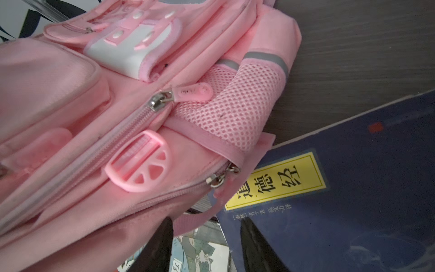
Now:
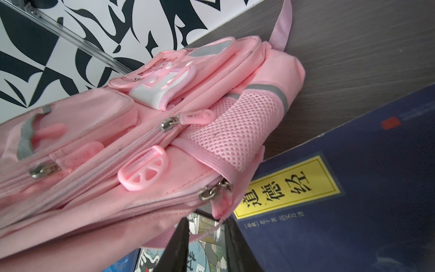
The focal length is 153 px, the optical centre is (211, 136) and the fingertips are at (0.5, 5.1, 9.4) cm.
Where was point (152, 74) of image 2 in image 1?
[113, 24]
